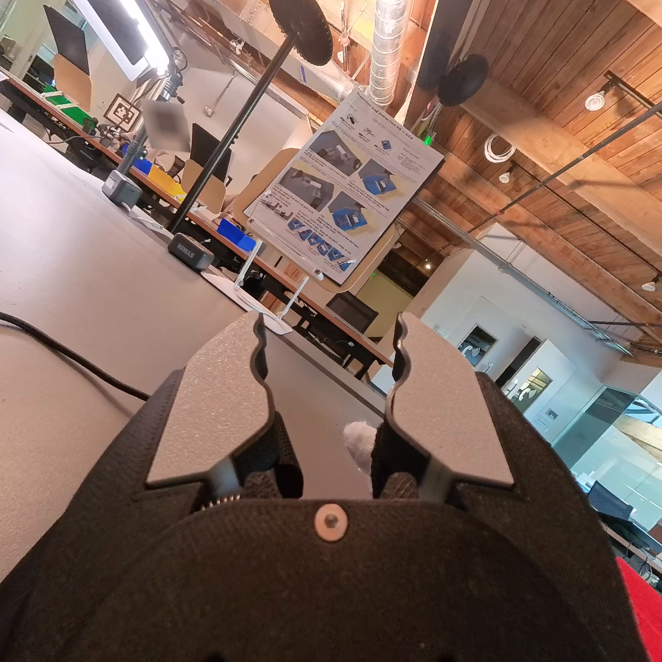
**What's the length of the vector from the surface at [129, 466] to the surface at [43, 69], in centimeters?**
692

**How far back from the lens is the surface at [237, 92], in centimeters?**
471

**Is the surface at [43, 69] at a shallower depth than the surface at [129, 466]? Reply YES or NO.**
NO.

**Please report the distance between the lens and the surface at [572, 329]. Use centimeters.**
461

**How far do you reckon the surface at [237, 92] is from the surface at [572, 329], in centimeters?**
687

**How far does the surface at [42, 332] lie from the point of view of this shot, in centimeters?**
18

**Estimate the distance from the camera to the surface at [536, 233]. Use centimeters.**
394

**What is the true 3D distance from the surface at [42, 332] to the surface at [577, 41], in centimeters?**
352

